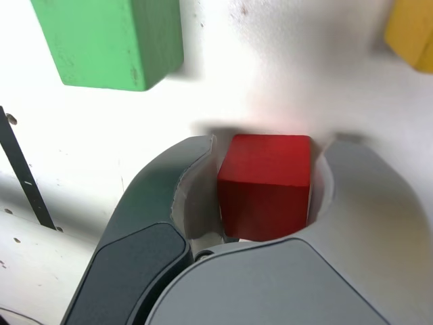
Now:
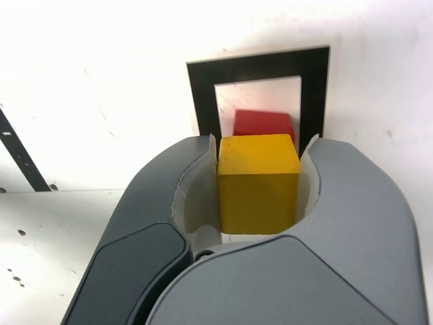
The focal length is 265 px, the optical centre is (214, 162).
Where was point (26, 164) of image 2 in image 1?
[39, 207]
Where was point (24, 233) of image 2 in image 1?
[19, 242]
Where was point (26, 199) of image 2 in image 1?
[30, 225]
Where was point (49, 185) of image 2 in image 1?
[56, 227]
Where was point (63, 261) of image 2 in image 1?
[49, 270]
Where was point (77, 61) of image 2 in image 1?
[117, 170]
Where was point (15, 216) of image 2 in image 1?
[14, 230]
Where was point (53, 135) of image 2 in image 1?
[72, 202]
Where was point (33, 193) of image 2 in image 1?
[38, 224]
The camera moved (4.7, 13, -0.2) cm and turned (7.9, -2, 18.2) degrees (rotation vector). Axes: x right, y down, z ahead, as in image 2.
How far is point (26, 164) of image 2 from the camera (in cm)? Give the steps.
Match in image 1: (39, 207)
Lens distortion: small
Corrected for the turn = (39, 207) rotated by (-7.9, 2, -18.2) degrees = (73, 297)
Disparity in y = 297 - 164 = 133 px
Pixels from centre = 297 - 162 = 135 px
Depth = (focal length · move down - pixels from centre · move ahead) / disparity = (265 · 13 - 135 · (-0.2)) / 133 = (3445 - (-27)) / 133 = 3472 / 133 = 26.1 cm
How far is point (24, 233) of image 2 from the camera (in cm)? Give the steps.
Match in image 1: (19, 242)
Lens distortion: small
Corrected for the turn = (19, 242) rotated by (-7.9, 2, -18.2) degrees = (62, 340)
Disparity in y = 340 - 233 = 107 px
Pixels from centre = 340 - 162 = 178 px
Depth = (focal length · move down - pixels from centre · move ahead) / disparity = (265 · 13 - 178 · (-0.2)) / 107 = (3445 - (-35.6)) / 107 = 3480.6 / 107 = 32.5 cm
